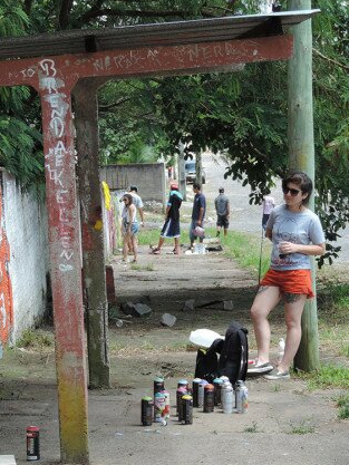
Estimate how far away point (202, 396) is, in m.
7.453
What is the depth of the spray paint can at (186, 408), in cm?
694.5
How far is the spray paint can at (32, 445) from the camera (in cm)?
597.3
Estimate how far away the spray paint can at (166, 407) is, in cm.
701.2
